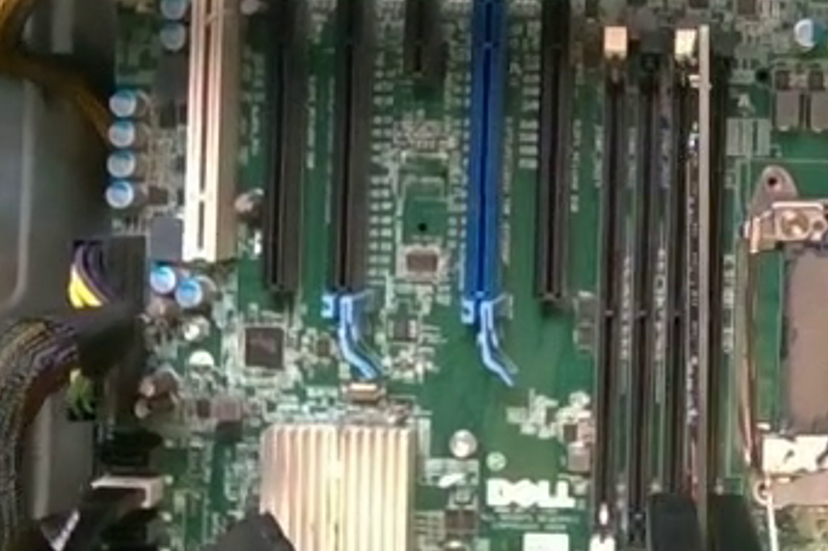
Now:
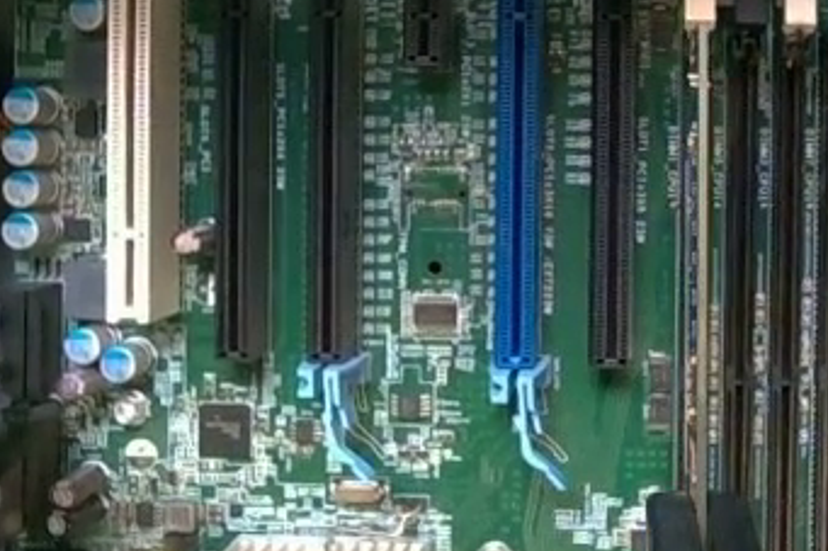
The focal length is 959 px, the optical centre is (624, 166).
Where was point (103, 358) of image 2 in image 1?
[177, 289]
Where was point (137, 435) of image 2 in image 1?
[198, 349]
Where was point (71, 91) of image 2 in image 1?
[158, 93]
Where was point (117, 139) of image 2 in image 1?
[195, 128]
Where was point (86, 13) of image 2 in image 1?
[172, 37]
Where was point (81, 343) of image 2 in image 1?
[162, 277]
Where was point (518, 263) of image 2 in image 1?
[483, 224]
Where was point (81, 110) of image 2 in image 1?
[163, 107]
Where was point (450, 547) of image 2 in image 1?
[429, 435]
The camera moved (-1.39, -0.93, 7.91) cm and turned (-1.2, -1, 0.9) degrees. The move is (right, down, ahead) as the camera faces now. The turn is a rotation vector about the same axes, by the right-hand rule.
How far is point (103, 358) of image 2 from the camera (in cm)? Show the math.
Same point in image 1: (177, 289)
Lens distortion: small
Corrected for the turn = (177, 289) rotated by (1.2, 1, -0.9) degrees = (200, 275)
Shift in x = 200 - 103 = 97 px
Pixels from centre = 200 - 624 = -424 px
Depth = (focal length * move right - pixels from centre * move ahead) / shift = (959 * (-1.39) - (-424) * 7.91) / 97 = (-1333.01 - (-3353.84)) / 97 = 2020.83 / 97 = 20.8 cm
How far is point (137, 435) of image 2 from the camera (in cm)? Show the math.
Same point in image 1: (198, 349)
Lens distortion: small
Corrected for the turn = (198, 349) rotated by (1.2, 1, -0.9) degrees = (222, 333)
Shift in y = 333 - 435 = -102 px
Pixels from centre = 333 - 166 = 167 px
Depth = (focal length * move down - pixels from centre * move ahead) / shift = (959 * (-0.93) - 167 * 7.91) / (-102) = (-891.87 - 1320.97) / (-102) = -2212.84 / (-102) = 21.7 cm
